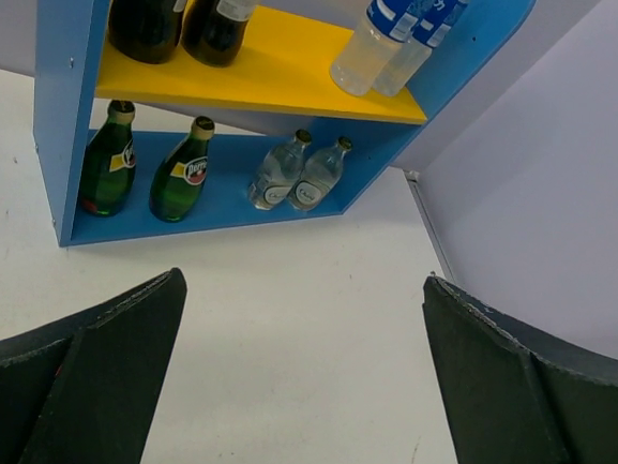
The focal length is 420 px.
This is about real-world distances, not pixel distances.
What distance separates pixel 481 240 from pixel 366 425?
1.691 feet

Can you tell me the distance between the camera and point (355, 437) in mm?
612

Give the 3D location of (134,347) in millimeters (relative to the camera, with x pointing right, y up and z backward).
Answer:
(-46, -31, -111)

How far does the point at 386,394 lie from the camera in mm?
678

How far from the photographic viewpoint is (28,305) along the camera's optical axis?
49.9 cm

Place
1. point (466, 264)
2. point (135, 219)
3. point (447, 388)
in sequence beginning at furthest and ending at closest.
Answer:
point (466, 264) → point (135, 219) → point (447, 388)

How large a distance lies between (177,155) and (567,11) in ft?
2.511

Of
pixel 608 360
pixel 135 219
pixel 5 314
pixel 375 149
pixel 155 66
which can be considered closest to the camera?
pixel 608 360

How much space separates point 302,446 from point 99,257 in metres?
0.377

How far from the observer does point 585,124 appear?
2.539ft

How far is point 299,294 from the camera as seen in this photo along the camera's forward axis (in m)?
0.701

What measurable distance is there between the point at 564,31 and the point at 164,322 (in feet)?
3.204

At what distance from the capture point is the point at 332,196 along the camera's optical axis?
859 mm

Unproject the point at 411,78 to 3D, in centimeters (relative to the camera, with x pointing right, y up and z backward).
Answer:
(16.9, 25.1, -68.1)

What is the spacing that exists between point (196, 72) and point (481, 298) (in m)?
0.766

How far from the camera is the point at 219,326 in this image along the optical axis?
602 mm

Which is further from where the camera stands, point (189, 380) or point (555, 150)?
point (555, 150)

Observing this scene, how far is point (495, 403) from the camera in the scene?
8.8 cm

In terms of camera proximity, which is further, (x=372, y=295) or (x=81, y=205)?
(x=372, y=295)

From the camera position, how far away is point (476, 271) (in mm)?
945

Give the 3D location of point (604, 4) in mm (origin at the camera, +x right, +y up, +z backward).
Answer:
(553, 425, -763)

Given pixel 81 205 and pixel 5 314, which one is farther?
pixel 81 205

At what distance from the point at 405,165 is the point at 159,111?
61.1 cm
